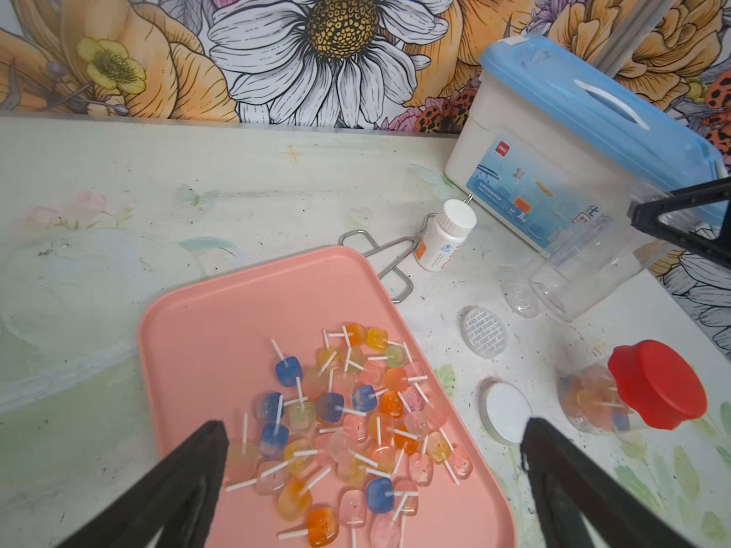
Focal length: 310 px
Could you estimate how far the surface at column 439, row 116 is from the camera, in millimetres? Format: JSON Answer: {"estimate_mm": 604}
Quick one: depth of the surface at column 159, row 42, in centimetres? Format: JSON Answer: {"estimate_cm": 37.6}
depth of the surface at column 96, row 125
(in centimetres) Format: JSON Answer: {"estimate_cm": 37.7}
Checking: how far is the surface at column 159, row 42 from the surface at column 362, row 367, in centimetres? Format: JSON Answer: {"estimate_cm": 43.2}
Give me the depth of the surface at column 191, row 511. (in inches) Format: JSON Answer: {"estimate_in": 3.2}
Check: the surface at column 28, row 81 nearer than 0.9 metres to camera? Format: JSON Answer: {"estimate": true}
